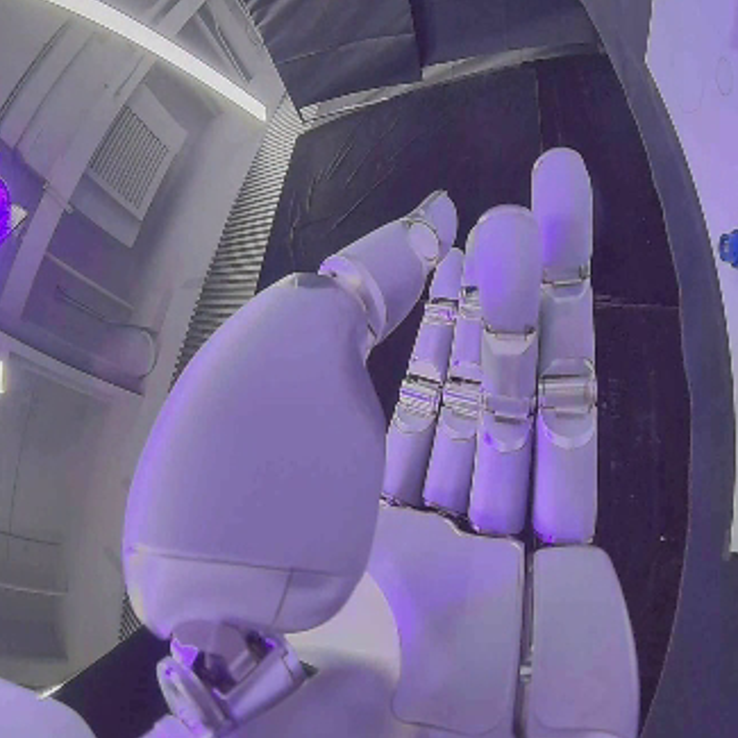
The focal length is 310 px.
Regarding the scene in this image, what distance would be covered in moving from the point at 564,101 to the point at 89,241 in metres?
2.088

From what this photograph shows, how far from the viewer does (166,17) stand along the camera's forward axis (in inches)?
39.66

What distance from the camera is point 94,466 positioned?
1128 mm

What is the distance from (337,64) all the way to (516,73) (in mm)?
706

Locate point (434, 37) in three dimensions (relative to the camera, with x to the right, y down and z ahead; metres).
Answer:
(0.273, -1.047, 0.930)

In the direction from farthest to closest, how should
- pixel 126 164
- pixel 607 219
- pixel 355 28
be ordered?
pixel 126 164 → pixel 355 28 → pixel 607 219

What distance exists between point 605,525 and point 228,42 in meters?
2.917

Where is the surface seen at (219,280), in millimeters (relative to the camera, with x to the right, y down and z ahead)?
(-674, -309, 1269)

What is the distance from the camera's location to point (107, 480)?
1169 millimetres

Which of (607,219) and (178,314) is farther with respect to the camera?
(178,314)

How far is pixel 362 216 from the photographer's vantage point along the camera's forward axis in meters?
0.976

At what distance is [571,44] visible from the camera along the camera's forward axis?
2.681ft

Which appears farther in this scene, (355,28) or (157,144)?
(157,144)

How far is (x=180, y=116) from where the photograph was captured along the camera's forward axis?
1323 millimetres

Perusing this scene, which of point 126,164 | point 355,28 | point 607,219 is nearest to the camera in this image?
point 607,219

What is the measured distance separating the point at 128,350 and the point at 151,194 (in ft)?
2.172

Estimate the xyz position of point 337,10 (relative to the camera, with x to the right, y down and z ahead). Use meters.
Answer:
(-0.113, -1.048, 0.823)

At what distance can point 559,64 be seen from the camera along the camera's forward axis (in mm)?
820

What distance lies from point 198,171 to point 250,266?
0.759 m

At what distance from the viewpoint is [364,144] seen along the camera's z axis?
1041 mm

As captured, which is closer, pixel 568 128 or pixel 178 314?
pixel 568 128

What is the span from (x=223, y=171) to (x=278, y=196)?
25.24 inches

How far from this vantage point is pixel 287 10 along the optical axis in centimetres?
82.9
